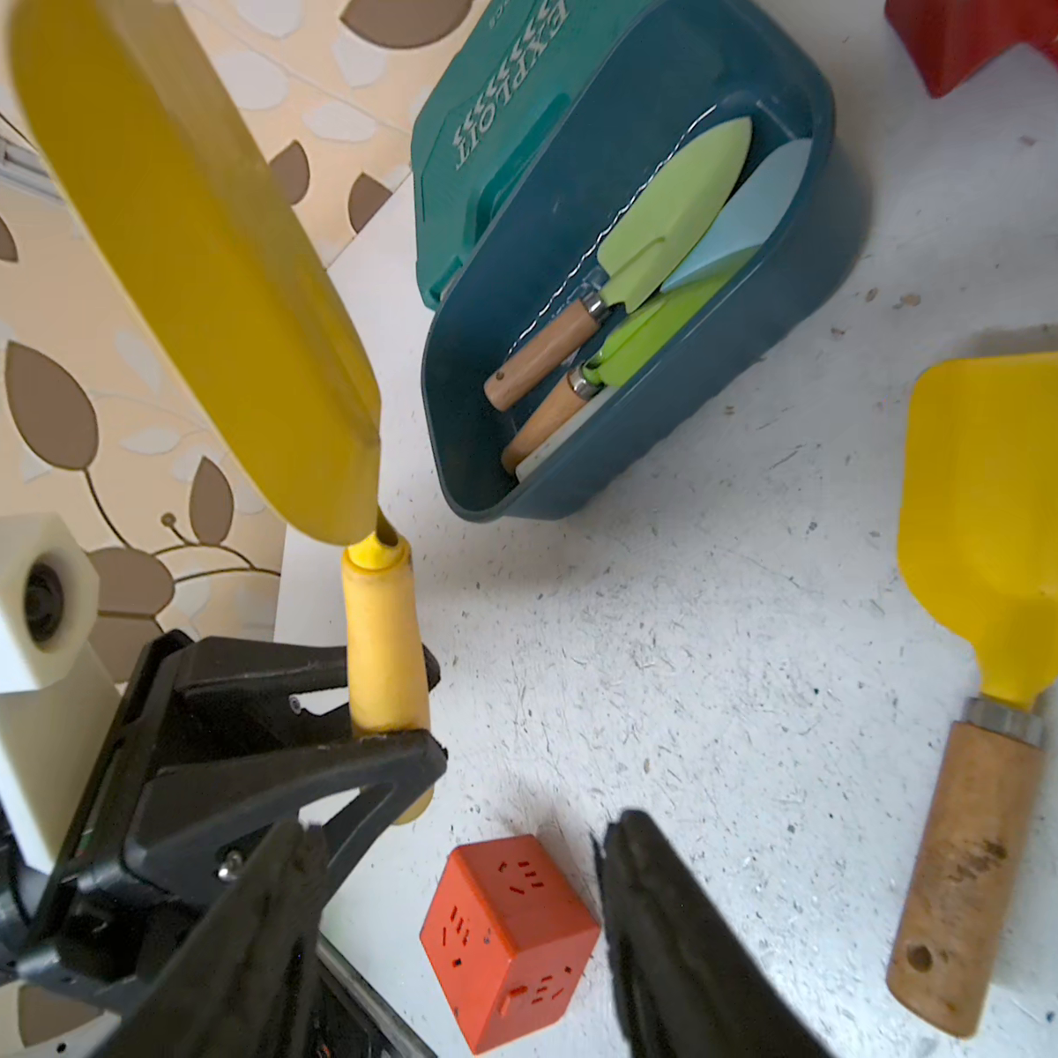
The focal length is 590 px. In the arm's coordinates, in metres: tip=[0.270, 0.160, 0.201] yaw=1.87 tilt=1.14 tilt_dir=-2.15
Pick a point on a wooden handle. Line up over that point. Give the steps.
Wooden handle: at (990, 769)
Where the gripper would land: (915, 788)
Offset right in the image ≈ 0.028 m
Offset up in the image ≈ 0.008 m
Image right, in the arm's axes = (cos(yaw), sin(yaw)) = (cos(1.87), sin(1.87)) = (-0.295, 0.956)
Image up, in the arm's axes = (-sin(yaw), cos(yaw)) = (-0.956, -0.295)
Move = offset right * image right + offset up * image up = 0.028 * (-0.295, 0.956) + 0.008 * (-0.956, -0.295) = (-0.016, 0.024) m
Goal = tip + move = (0.270, 0.160) + (-0.016, 0.024) = (0.254, 0.184) m
Length of the move = sqrt((-0.016)^2 + 0.024^2) = 0.029 m
Lined up to begin with (within 0.02 m)? 0.029 >= 0.02, so no
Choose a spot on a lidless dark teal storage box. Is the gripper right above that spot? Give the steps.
Lidless dark teal storage box: at (696, 63)
Where the gripper would land: (915, 788)
Offset right in the image ≈ -0.019 m
Offset up in the image ≈ 0.306 m
Image right, in the arm's axes = (cos(yaw), sin(yaw)) = (cos(1.87), sin(1.87)) = (-0.295, 0.956)
Image up, in the arm's axes = (-sin(yaw), cos(yaw)) = (-0.956, -0.295)
Move = offset right * image right + offset up * image up = -0.019 * (-0.295, 0.956) + 0.306 * (-0.956, -0.295) = (-0.287, -0.108) m
Goal = tip + move = (0.270, 0.160) + (-0.287, -0.108) = (-0.017, 0.052) m
Length of the move = sqrt((-0.287)^2 + (-0.108)^2) = 0.307 m
Lined up (within 0.02 m)? 0.307 >= 0.02, so no
